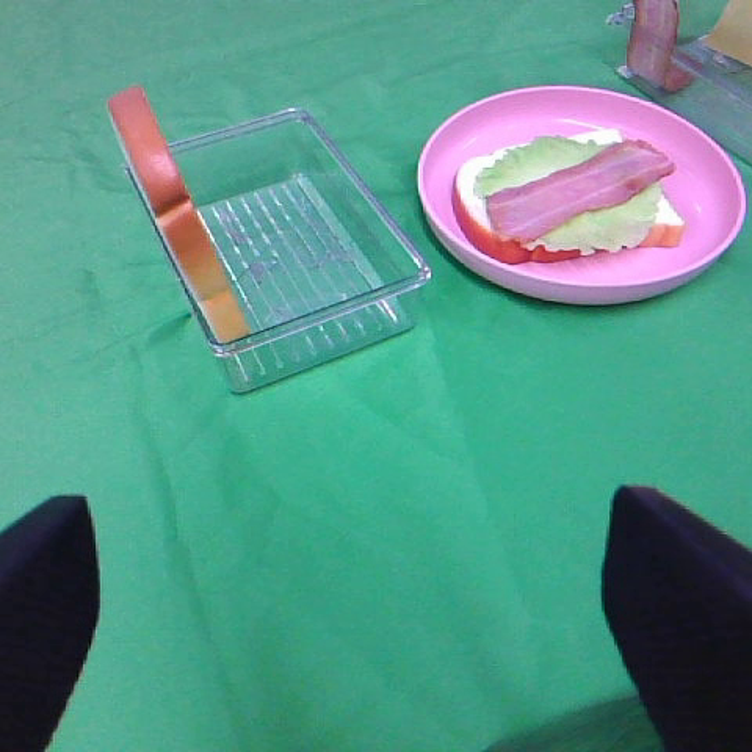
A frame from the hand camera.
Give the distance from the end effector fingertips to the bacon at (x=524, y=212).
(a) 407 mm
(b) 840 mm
(a) 407 mm
